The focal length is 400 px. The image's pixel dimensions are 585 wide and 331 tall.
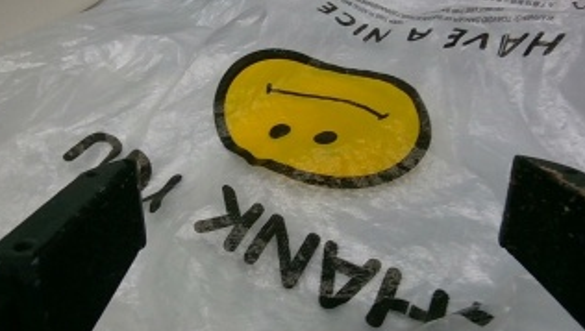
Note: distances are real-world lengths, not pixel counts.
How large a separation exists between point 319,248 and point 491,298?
66 mm

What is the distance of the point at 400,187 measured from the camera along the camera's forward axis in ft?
0.615

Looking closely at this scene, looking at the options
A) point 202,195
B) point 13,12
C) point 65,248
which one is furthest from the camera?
point 13,12

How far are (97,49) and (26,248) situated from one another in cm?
26.6

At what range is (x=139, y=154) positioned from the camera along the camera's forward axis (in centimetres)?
21.3

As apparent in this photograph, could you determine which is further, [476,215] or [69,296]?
[476,215]

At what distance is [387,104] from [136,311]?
0.159 m

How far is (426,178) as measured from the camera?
0.190m

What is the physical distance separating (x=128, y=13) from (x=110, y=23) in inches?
0.66

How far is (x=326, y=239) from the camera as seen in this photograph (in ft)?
0.571

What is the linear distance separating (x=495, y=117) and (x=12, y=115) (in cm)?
28.4

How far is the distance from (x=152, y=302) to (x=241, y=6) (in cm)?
23.1

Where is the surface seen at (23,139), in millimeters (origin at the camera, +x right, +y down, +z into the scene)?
(-159, -15, 230)

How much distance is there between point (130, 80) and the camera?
10.17 inches

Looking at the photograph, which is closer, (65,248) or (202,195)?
(65,248)

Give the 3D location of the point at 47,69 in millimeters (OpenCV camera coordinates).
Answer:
(-174, -68, 275)

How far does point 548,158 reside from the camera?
0.637 ft

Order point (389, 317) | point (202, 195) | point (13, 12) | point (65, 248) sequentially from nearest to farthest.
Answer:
point (65, 248)
point (389, 317)
point (202, 195)
point (13, 12)

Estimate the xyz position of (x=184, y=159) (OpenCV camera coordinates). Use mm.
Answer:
(-57, -3, 209)

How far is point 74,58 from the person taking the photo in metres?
0.281

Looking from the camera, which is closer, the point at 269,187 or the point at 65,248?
the point at 65,248

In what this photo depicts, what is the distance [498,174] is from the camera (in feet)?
0.619

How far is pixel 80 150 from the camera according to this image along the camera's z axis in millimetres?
220
